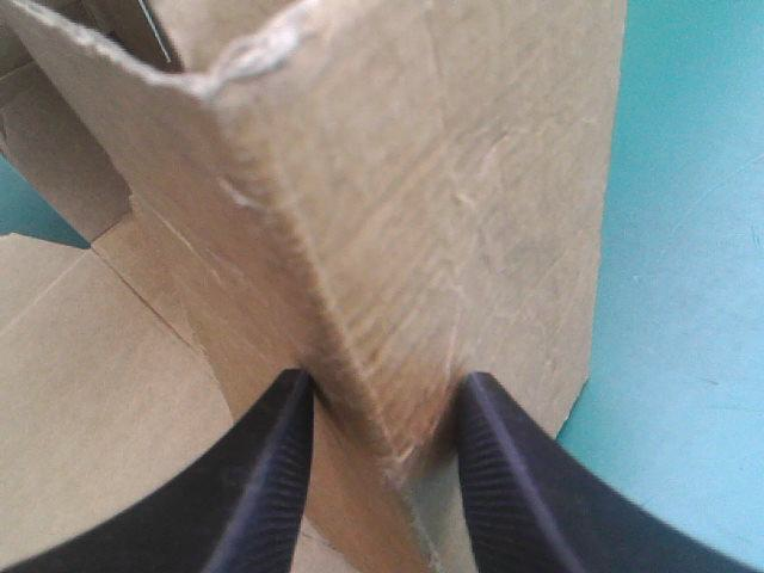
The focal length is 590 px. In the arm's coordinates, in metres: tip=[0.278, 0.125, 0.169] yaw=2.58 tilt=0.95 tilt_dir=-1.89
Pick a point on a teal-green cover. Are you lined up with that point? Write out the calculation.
Teal-green cover: at (692, 300)
Going straight down, the gripper lands at: (387, 413)
Error right in the image ≈ 0.086 m
Error up in the image ≈ 0.068 m
Image right, in the arm's axes = (cos(yaw), sin(yaw)) = (cos(2.58), sin(2.58)) = (-0.846, 0.533)
Image up, in the arm's axes = (-sin(yaw), cos(yaw)) = (-0.533, -0.846)
Move = error right · image right + error up · image up = 0.086 · (-0.846, 0.533) + 0.068 · (-0.533, -0.846) = (-0.109, -0.012) m
Target = tip + move = (0.278, 0.125) + (-0.109, -0.012) = (0.169, 0.113) m
Length of the move = √((-0.109)² + (-0.012)²) = 0.110 m
Lined up (within 0.02 m)? 0.110 ≥ 0.02, so no
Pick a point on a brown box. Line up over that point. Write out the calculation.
Brown box: at (419, 180)
Going straight down, the gripper lands at: (387, 413)
Error right in the image ≈ 0.020 m
Error up in the image ≈ 0.019 m
Image right, in the arm's axes = (cos(yaw), sin(yaw)) = (cos(2.58), sin(2.58)) = (-0.846, 0.533)
Image up, in the arm's axes = (-sin(yaw), cos(yaw)) = (-0.533, -0.846)
Move = error right · image right + error up · image up = 0.020 · (-0.846, 0.533) + 0.019 · (-0.533, -0.846) = (-0.027, -0.005) m
Target = tip + move = (0.278, 0.125) + (-0.027, -0.005) = (0.251, 0.120) m
Length of the move = √((-0.027)² + (-0.005)²) = 0.027 m
Lined up to begin with (within 0.02 m)? 0.027 ≥ 0.02, so no
